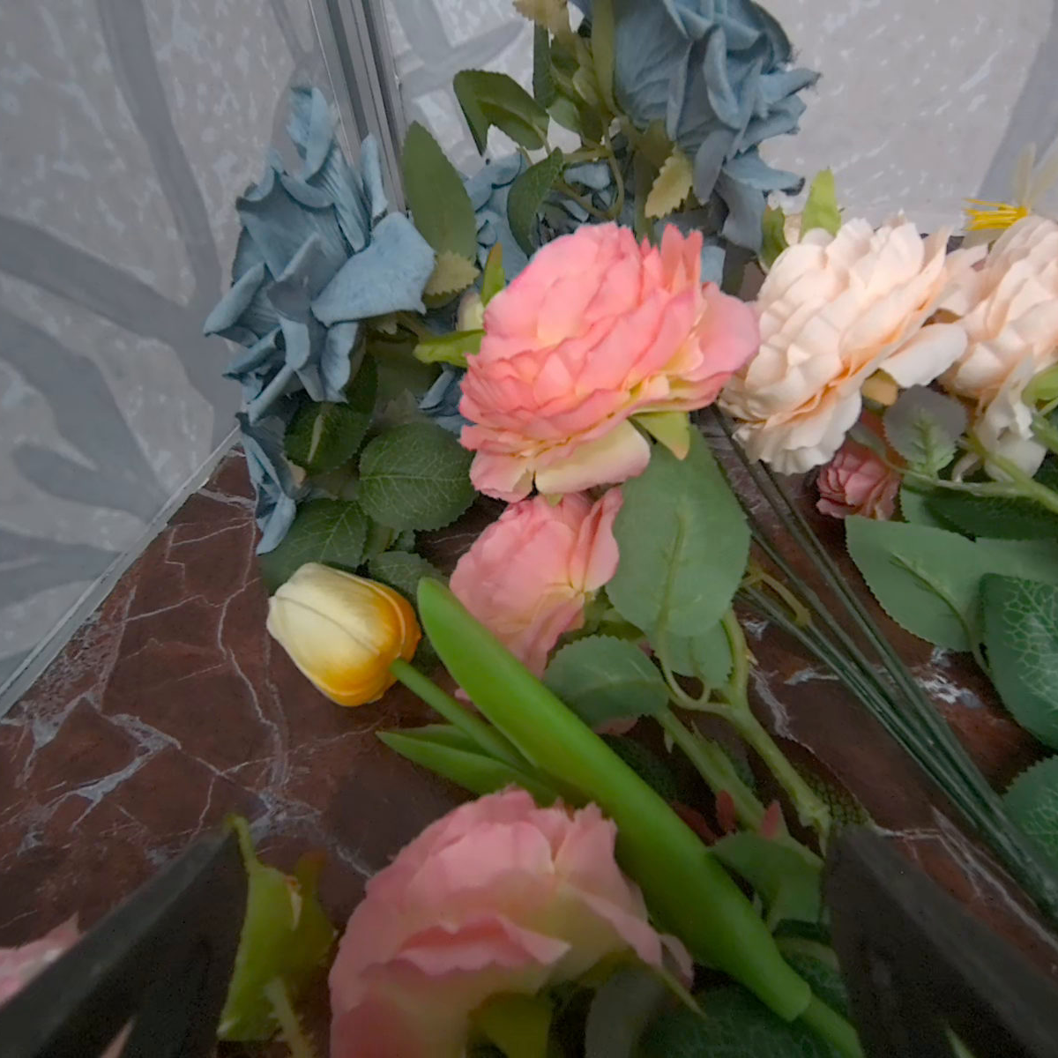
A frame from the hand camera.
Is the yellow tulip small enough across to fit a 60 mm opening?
Yes.
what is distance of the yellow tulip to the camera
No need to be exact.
161 mm.
